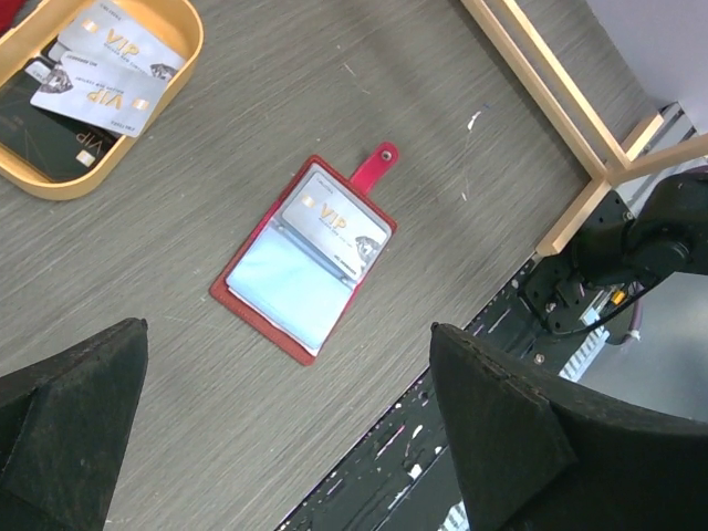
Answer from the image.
**Question:** The card holder at <304, 261> length? A rough figure will do.
**Answer:** I'd put the card holder at <304, 261> at 8 inches.

**Question:** Could you tell me whether the card holder at <304, 261> would fit into a gap 5.3 inches wide? (Y/N)
**Answer:** Y.

**Question:** In this picture, how far from the camera is the card holder at <304, 261>? A rough figure will do.
**Answer:** I'd estimate 16 inches.

**Question:** How far does the oval tan tray at <48, 188> lie from the point of view of this shot? A rough figure will do.
**Answer:** Estimated at 12 inches.

